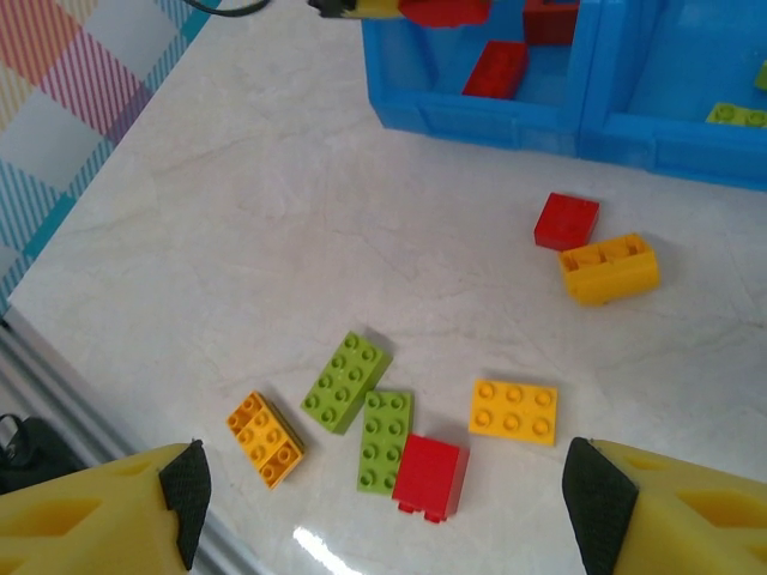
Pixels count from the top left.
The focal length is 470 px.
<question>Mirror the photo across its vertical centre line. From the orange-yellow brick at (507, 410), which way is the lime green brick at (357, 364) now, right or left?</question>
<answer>Right</answer>
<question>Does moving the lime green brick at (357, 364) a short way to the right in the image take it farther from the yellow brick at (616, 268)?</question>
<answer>No</answer>
